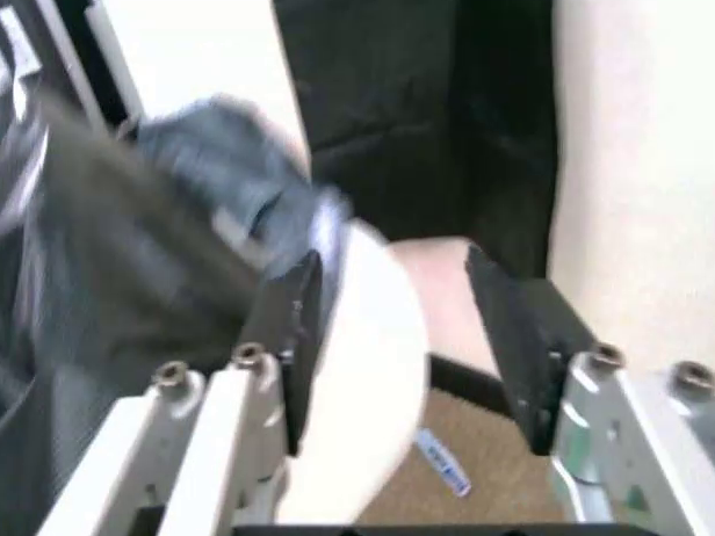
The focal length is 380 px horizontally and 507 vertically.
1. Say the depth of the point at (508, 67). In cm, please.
About 30.6 cm
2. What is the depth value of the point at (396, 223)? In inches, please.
About 18.5 in
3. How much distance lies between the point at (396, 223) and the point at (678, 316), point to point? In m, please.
About 0.292 m
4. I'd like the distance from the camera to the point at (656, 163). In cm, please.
About 31.5 cm
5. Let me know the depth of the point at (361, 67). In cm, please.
About 39.3 cm
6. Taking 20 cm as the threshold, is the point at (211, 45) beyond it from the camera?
Yep
